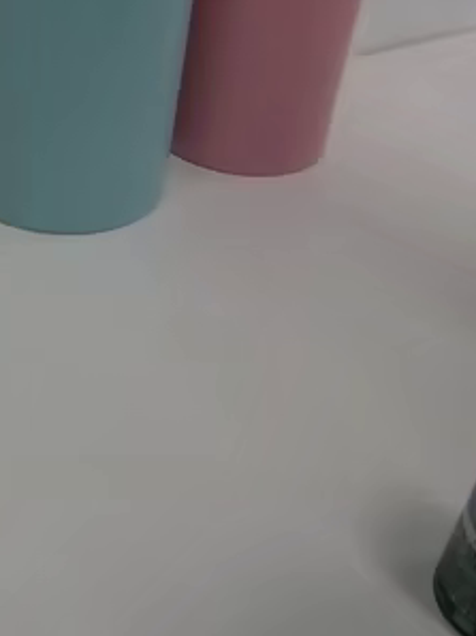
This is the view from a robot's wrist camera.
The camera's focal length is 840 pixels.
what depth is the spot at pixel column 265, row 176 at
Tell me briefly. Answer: Roughly 657 mm from the viewpoint.
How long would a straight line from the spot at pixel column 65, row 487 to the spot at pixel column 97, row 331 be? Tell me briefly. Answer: About 116 mm.
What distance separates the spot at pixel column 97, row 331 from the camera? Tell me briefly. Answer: Roughly 486 mm from the viewpoint.
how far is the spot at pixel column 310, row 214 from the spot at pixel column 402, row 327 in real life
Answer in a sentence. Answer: That's roughly 133 mm.
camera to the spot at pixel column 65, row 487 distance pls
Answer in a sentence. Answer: The camera is 394 mm from the spot at pixel column 65, row 487.
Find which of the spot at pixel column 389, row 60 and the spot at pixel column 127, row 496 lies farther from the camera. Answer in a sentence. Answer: The spot at pixel column 389, row 60 is farther.
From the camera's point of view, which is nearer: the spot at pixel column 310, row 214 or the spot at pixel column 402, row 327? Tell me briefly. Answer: Looks like the spot at pixel column 402, row 327.
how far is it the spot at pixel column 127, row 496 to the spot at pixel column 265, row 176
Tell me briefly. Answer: ~333 mm
